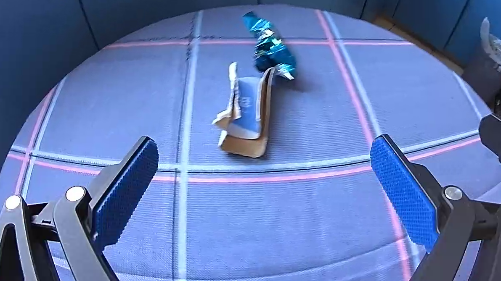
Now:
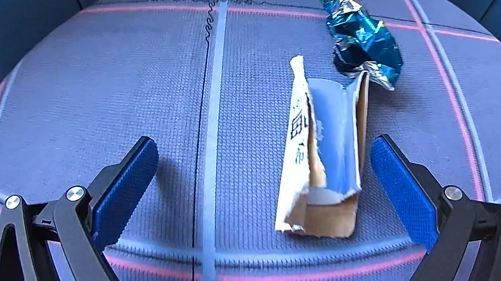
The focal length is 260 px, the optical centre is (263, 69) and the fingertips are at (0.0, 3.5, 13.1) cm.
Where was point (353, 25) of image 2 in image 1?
[268, 44]
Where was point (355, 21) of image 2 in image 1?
[269, 41]
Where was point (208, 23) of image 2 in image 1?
[187, 51]
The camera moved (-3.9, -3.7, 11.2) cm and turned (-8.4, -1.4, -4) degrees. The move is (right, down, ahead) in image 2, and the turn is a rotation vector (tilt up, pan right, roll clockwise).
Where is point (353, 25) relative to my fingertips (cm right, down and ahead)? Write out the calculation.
In image 1: (268, 44)
Lens distortion: too large to triangulate
Estimated depth ≈ 13.9 cm
Right of the camera ≈ 5.1 cm
Down from the camera ≈ -2.5 cm
From the fingertips = (right, down, depth) − fingertips = (5.1, -2.5, 13.9) − (0.0, 3.5, 13.1) = (5.1, -6.0, 0.8) cm
Between the fingers? no
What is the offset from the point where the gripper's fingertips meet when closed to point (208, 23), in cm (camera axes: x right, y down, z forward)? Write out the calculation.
In image 1: (187, 51)
Lens distortion: small
With the camera's turn undone = (187, 51) rotated by (8.4, 1.4, 4) degrees = (195, 7)
Parallax in y = 7 − 23 = -16 px
Pixels from centre = 7 − 69 = -62 px
Depth = (focal length × move down − pixels from centre × move ahead) / parallax = (260 × (-3.7) − (-62) × 11.2) / (-16) = (-962 − (-694.4)) / (-16) = -267.6 / (-16) = 16.7 cm
Right of the camera = (x − centre x) × depth / focal length = (208 − 263) × 16.7 / 260 = -3.5 cm
Down from the camera = (y − centre y) × depth / focal length = (23 − 69) × 16.7 / 260 = -3.0 cm
From the fingertips = (right, down, depth) − fingertips = (-3.5, -3.0, 16.7) − (0.0, 3.5, 13.1) = (-3.5, -6.5, 3.6) cm
Between the fingers? no
